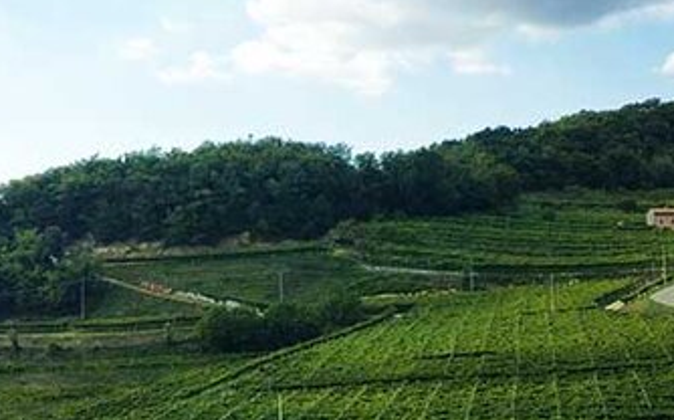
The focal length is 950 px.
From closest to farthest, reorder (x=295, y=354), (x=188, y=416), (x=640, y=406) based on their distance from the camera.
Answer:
(x=640, y=406)
(x=188, y=416)
(x=295, y=354)

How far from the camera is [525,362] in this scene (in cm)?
5067

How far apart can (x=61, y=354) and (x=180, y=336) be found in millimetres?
9199

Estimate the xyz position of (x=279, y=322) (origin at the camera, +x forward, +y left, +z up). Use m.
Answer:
(69.06, 4.23, -8.24)

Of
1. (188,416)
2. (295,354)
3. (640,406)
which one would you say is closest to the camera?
(640,406)

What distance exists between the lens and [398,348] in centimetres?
5875

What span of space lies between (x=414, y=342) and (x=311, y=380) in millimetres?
8568

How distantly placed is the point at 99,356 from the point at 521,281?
34.3 m

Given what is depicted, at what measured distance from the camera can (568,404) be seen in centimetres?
4307

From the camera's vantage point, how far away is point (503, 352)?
53335 millimetres

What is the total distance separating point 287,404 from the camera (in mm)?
50418

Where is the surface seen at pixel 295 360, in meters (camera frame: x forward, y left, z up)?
(60.71, 2.68, -9.70)

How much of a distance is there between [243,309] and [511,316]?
20936mm

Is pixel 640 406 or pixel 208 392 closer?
pixel 640 406

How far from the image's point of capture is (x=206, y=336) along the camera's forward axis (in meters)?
68.5

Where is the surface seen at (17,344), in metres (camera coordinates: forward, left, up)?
(74.29, 25.40, -10.70)

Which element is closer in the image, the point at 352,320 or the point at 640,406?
the point at 640,406

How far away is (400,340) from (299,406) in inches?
523

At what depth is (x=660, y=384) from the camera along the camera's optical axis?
4388 cm

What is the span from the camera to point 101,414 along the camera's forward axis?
54608 mm

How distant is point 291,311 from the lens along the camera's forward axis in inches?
2769

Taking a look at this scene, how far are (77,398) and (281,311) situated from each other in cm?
1641
